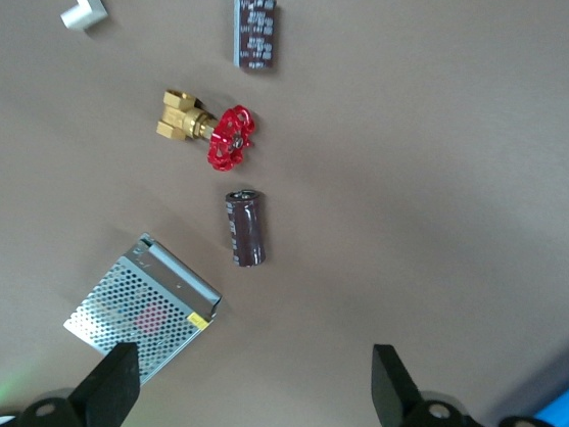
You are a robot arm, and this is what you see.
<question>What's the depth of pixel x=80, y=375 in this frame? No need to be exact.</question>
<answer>Looks like 18 in.</answer>
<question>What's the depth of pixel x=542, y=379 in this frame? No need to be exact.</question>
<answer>Looks like 15 in.</answer>
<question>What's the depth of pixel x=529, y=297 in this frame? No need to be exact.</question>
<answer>Looks like 14 in.</answer>
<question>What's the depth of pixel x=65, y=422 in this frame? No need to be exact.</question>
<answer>Looks like 4 in.</answer>
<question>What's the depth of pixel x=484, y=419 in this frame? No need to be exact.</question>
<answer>Looks like 16 in.</answer>
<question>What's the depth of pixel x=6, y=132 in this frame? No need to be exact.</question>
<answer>Looks like 14 in.</answer>
